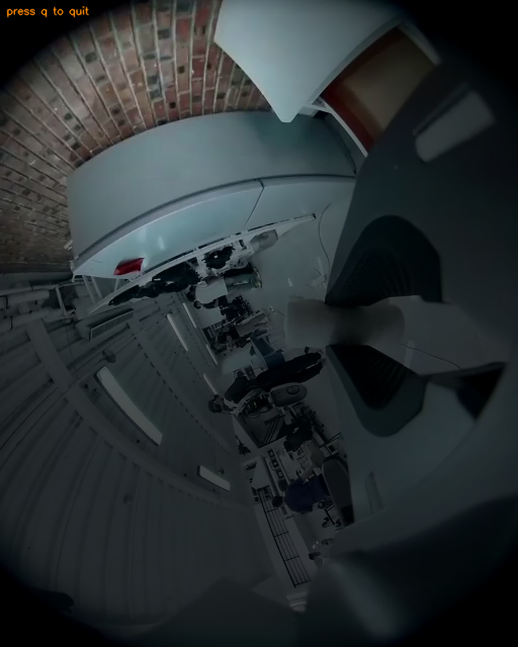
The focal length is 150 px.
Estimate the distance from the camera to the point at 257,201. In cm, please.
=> Depth: 60cm.
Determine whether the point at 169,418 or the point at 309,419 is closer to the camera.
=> That would be the point at 169,418.
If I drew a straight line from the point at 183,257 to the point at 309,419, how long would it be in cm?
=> Roughly 465cm.
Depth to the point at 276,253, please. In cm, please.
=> Roughly 200cm.
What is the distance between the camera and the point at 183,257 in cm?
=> I'd estimate 95cm.
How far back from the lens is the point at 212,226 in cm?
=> Looks like 70cm.
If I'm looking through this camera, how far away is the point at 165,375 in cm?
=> 300cm or so.
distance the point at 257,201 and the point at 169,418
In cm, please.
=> The distance is about 347cm.
